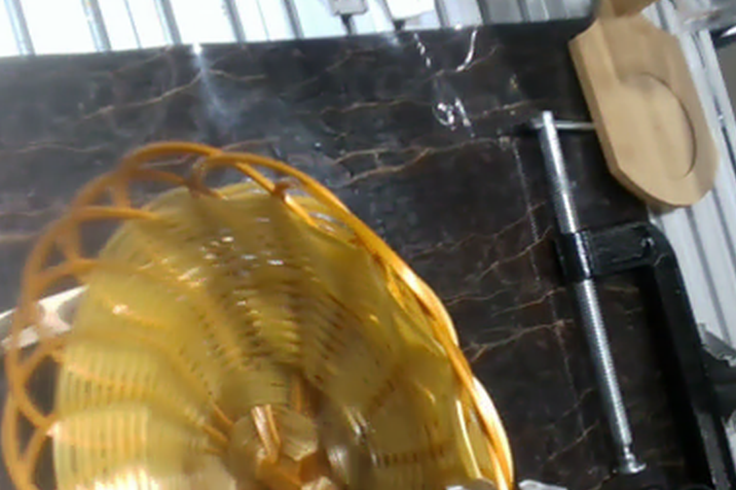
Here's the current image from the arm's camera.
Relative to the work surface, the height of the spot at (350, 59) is 0 mm.
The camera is 471 mm above the work surface.
